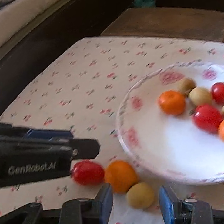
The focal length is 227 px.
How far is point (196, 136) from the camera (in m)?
0.25
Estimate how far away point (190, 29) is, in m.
0.41
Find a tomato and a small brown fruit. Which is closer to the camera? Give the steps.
Tomato: at (88, 172), depth ≈ 23.4 cm
Small brown fruit: at (140, 195), depth ≈ 20.8 cm
Depths: 20.8 < 23.4
Answer: small brown fruit
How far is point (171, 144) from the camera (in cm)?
25.3
